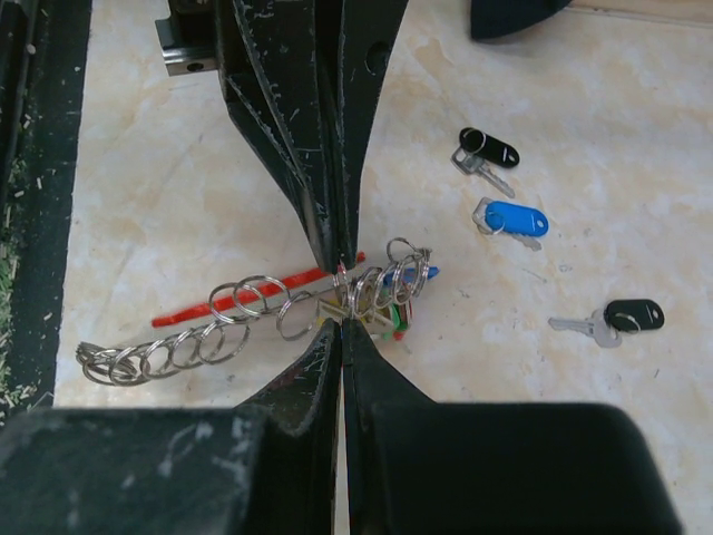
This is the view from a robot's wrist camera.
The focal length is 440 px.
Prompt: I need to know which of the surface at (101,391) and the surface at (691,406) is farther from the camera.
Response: The surface at (691,406).

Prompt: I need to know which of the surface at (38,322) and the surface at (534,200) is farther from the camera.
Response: The surface at (534,200).

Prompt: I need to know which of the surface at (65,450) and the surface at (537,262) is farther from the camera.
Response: The surface at (537,262).

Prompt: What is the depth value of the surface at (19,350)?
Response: ~23.2 cm.

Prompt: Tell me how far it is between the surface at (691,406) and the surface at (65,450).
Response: ~36.3 cm.

